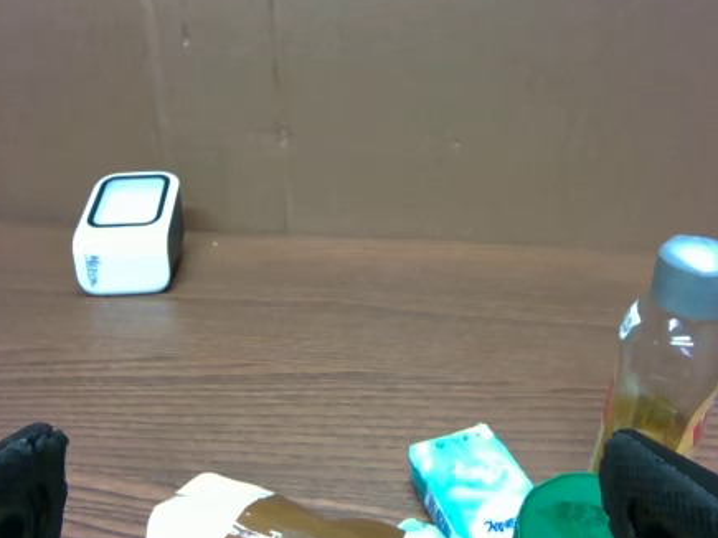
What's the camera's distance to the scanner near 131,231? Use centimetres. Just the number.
50.0
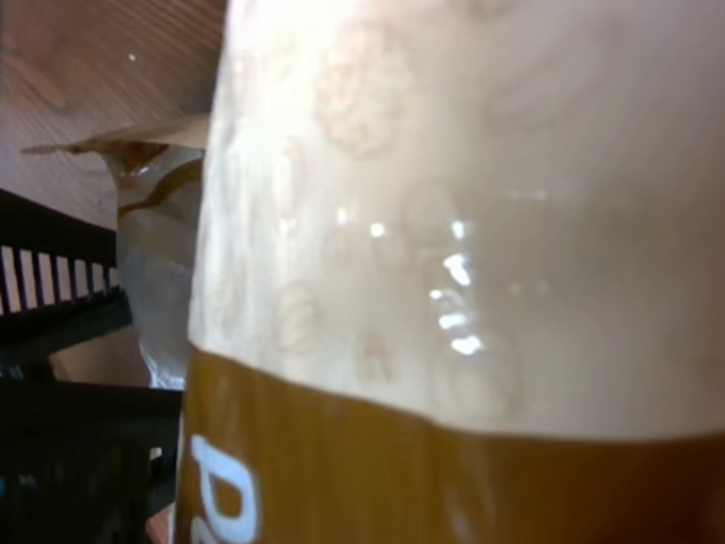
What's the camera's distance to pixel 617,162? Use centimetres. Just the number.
8.7
